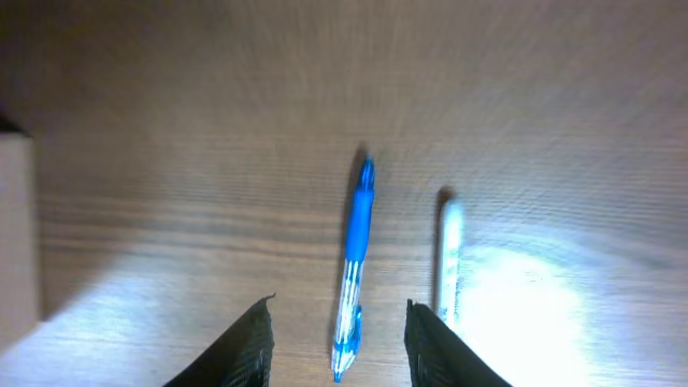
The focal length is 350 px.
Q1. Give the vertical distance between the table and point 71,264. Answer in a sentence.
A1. It's 0.0 inches up.

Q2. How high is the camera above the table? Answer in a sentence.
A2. The camera is at 7.3 inches.

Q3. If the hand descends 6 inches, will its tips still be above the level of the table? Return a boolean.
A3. false

